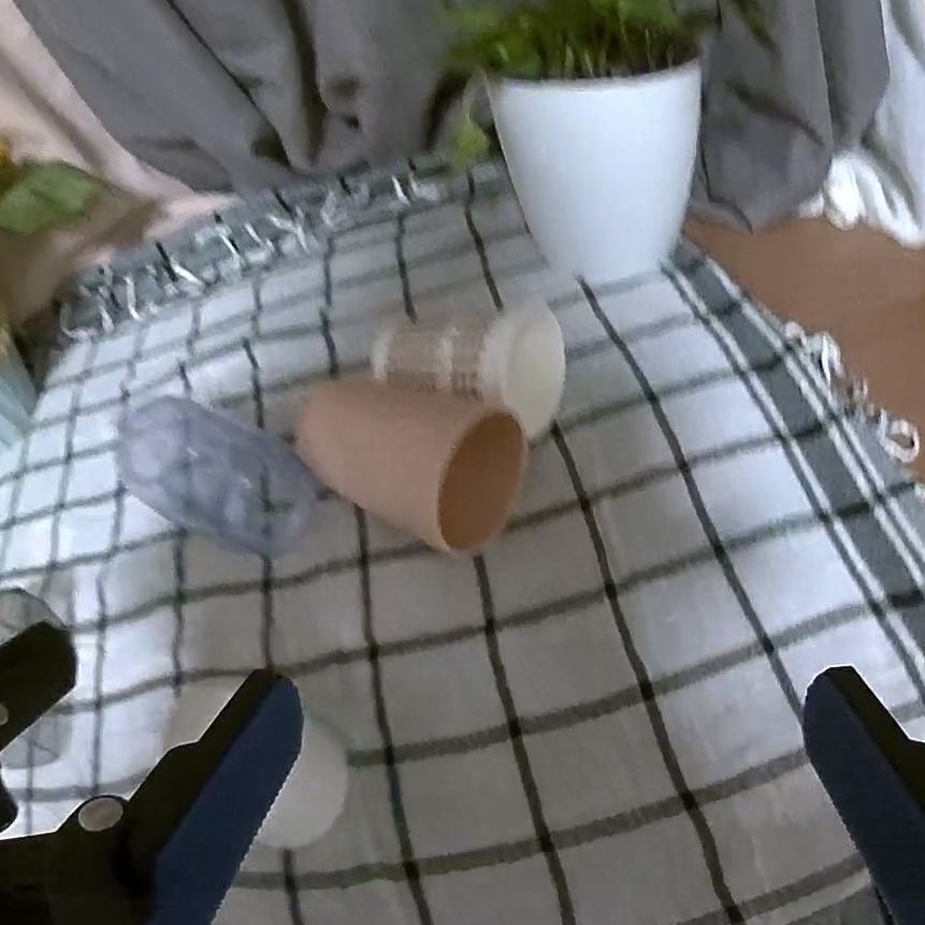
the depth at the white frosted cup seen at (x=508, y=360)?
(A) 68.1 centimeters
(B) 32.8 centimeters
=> B
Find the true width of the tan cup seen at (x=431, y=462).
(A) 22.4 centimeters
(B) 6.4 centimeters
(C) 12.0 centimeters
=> B
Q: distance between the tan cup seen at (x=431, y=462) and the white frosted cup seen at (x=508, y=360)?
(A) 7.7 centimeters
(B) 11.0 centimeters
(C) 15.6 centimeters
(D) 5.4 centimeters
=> A
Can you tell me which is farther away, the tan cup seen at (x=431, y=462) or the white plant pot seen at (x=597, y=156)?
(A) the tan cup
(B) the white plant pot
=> B
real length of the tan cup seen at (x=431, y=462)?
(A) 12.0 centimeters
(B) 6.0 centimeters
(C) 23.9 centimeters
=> A
